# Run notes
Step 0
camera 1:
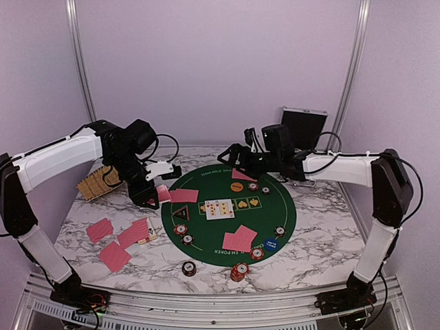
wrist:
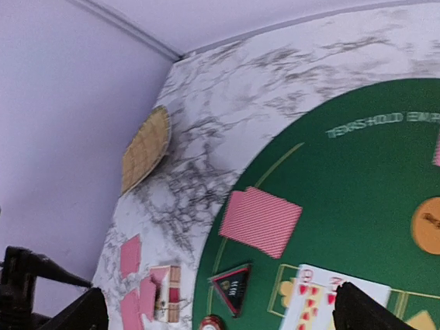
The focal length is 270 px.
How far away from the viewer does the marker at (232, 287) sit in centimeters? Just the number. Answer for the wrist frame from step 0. 30.7
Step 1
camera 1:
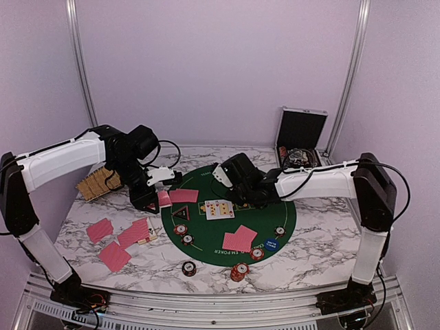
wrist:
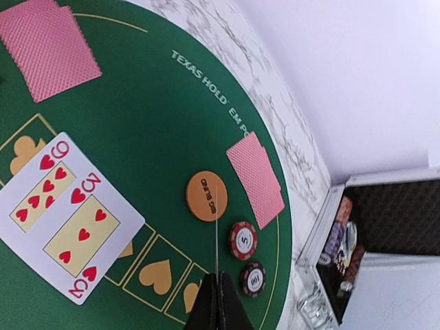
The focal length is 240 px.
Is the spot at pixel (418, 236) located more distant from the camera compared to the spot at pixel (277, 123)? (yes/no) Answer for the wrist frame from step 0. No.
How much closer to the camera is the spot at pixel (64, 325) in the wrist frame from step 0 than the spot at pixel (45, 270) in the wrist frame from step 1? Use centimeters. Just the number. 5.9
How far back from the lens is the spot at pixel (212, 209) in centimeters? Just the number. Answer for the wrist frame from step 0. 39.9
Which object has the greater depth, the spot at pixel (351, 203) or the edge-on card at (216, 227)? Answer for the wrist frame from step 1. spot at pixel (351, 203)
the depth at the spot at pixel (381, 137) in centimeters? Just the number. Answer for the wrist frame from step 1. 35.9
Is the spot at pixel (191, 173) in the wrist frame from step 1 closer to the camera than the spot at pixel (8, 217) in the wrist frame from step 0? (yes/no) Yes.
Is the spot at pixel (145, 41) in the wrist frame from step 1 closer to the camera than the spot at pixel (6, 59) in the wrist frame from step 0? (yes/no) Yes.
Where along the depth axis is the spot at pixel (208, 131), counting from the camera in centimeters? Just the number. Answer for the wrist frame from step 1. 24.8
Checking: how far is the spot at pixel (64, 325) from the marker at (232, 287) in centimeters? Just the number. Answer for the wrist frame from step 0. 27.3
